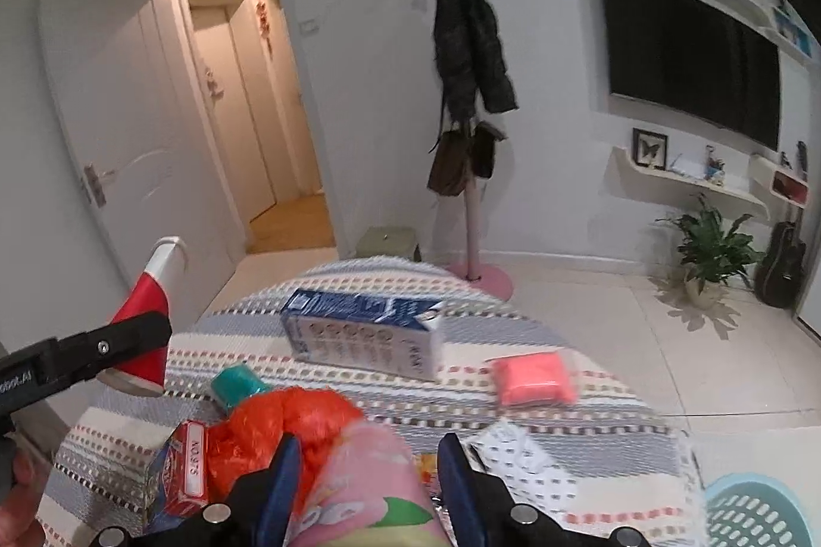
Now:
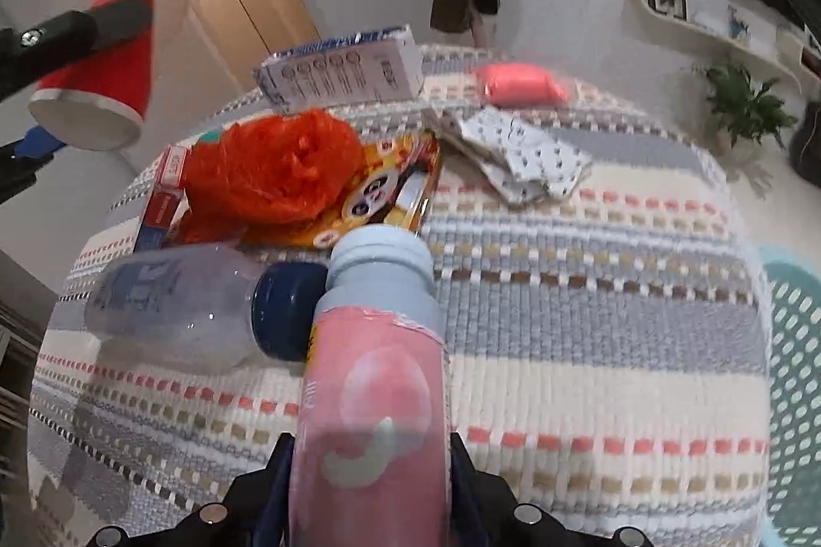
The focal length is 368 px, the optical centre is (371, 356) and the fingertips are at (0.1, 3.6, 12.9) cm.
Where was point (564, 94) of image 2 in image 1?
[569, 391]
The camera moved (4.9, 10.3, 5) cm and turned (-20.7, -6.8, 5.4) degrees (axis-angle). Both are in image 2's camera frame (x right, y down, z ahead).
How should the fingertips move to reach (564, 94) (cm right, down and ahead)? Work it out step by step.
Match in image 1: (569, 391)
Lens distortion: too large to triangulate
Estimated depth ~ 17.3 cm
Right of the camera ~ 12.8 cm
Down from the camera ~ -17.5 cm
Offset = (right, down, depth) - fingertips = (12.8, -17.5, 17.3) - (0.1, 3.6, 12.9) = (12.7, -21.1, 4.4) cm
Between the fingers? no
